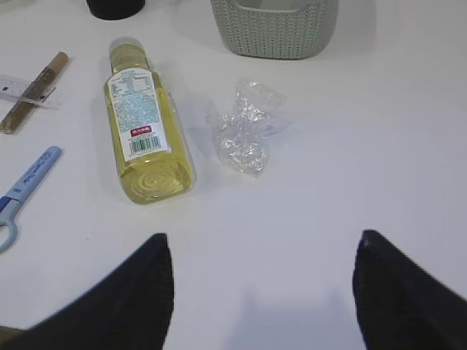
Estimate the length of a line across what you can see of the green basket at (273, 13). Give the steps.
Real size ≈ 14.5 cm
Opposite edges: (214, 18), (336, 18)
Size in pixels = 336 − 214 = 122 px
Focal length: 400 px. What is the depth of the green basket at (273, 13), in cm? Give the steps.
Distance from the camera = focal length × real size / size in pixels = 400 × 14.5 / 122 = 47.5 cm
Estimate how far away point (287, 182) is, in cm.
39.8
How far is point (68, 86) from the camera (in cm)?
48.6
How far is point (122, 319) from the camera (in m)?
0.08
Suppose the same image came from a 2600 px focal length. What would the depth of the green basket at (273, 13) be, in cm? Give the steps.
Distance from the camera = focal length × real size / size in pixels = 2600 × 14.5 / 122 = 309.0 cm
